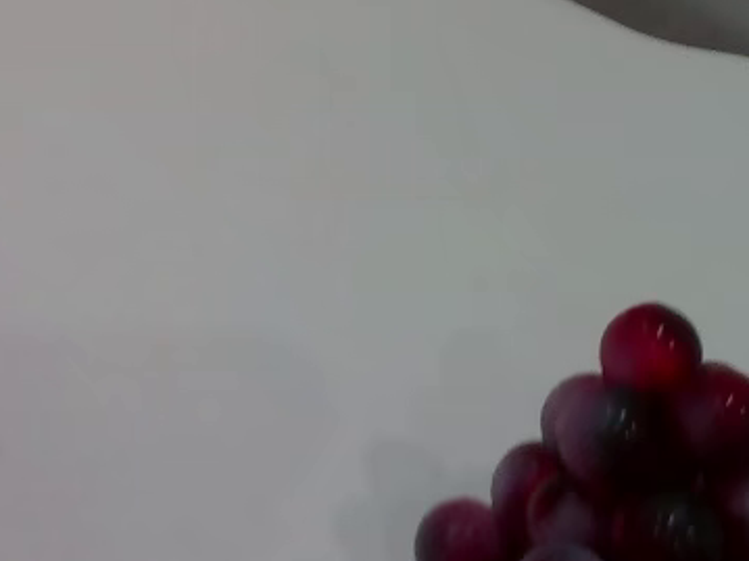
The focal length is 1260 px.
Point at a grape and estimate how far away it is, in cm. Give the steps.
Position in the image: (457, 549)
Opposite edges: (416, 560), (496, 538)
Span in the image = sqrt((496 - 416)^2 + (560 - 538)^2) = 83 px
Actual span: about 1.6 cm
Depth = focal length * actual span / span in the image = 1260 * 1.6 / 83 = 24.3 cm
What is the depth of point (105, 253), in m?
0.307
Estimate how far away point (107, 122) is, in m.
0.345
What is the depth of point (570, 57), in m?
0.437
